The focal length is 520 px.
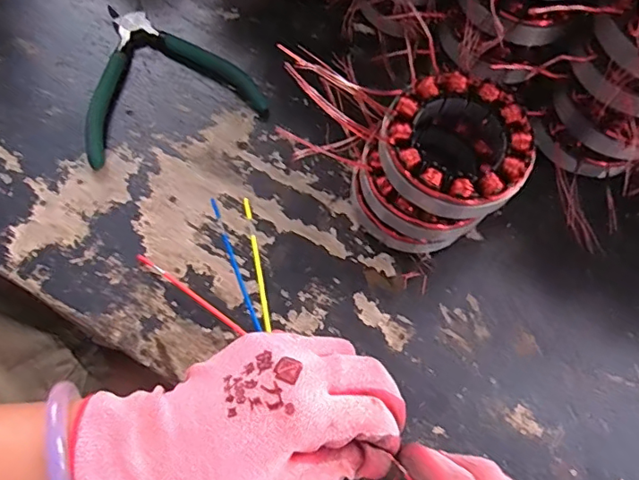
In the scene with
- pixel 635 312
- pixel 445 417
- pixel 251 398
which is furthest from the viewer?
pixel 635 312

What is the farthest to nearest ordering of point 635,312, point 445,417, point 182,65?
point 182,65, point 635,312, point 445,417

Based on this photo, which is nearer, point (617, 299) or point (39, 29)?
point (617, 299)

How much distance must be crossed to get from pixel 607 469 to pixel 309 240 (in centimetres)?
24.0

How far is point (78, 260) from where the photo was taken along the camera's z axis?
0.354m

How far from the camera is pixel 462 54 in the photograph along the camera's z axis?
13.58 inches

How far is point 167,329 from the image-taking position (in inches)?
13.42

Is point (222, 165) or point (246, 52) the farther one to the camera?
point (246, 52)

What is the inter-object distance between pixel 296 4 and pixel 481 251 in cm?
25.7

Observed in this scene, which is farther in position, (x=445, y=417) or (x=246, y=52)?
(x=246, y=52)

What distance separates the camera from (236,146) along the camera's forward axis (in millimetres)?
398

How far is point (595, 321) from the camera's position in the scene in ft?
1.194

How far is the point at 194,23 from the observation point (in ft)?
1.446

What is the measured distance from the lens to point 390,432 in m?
0.265

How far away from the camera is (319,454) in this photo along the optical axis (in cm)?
26.4

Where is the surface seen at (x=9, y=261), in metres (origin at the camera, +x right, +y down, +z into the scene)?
(-0.207, 0.014, 0.350)

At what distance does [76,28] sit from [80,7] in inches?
0.88

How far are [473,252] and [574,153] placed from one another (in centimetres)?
10.4

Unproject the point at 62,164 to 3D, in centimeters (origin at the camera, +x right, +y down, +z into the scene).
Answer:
(-18.5, -5.4, 37.7)

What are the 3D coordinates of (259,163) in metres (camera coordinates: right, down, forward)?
(-0.045, -0.058, 0.395)

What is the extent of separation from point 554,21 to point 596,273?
0.176 m

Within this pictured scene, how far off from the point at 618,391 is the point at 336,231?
0.215 meters

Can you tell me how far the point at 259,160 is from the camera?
1.300 feet
